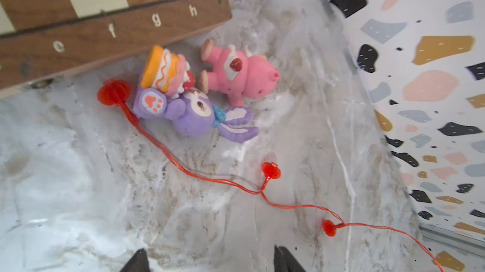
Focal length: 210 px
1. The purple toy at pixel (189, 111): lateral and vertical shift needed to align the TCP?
left 0.015 m, then up 0.041 m
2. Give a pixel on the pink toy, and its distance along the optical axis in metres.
(242, 73), 0.160 m
